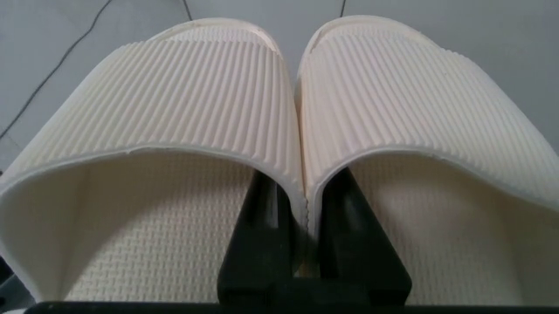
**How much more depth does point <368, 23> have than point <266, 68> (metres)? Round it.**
0.04 m

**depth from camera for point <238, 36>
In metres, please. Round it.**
0.17 m

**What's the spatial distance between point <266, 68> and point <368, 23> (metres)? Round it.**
0.09 m

